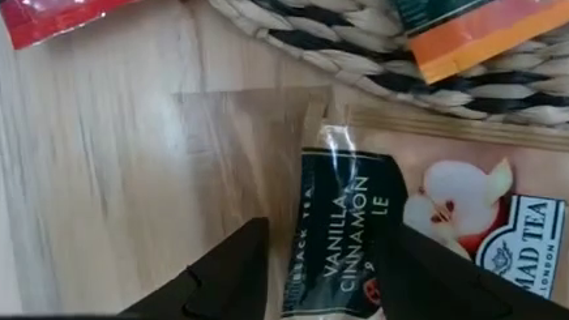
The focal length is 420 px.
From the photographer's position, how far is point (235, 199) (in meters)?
0.099

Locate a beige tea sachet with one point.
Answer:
[441, 231]

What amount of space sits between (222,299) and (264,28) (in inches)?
2.24

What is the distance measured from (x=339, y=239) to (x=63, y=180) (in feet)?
0.218

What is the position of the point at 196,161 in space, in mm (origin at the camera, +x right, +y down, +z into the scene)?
(-20, 0, 98)

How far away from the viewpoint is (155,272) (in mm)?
102

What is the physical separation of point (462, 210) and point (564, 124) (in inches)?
1.15

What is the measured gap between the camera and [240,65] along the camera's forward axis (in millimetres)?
94

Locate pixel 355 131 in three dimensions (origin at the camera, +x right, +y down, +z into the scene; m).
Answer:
(0.016, -0.006, 0.095)

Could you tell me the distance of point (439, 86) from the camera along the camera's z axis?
0.297ft

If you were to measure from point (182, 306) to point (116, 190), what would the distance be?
47mm

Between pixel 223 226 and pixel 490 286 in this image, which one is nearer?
pixel 490 286

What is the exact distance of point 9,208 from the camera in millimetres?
100

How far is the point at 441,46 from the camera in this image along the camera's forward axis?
0.084 metres

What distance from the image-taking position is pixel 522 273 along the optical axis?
98 millimetres

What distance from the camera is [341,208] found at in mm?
97

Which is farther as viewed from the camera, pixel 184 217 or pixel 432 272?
pixel 184 217
